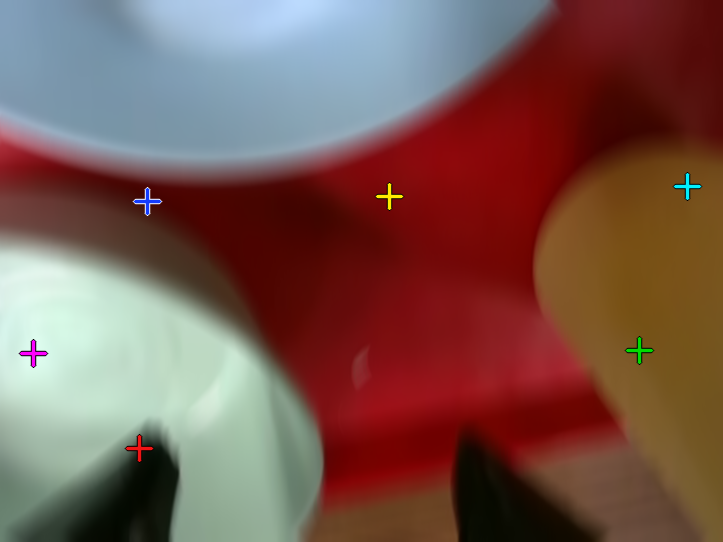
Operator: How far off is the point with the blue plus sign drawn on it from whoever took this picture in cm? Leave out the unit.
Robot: 12.2
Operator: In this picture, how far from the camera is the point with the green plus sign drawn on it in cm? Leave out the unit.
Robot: 10.8
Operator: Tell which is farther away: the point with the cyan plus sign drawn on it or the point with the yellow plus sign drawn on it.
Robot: point with the yellow plus sign drawn on it
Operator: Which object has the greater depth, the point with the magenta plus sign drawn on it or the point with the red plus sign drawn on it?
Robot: point with the magenta plus sign drawn on it
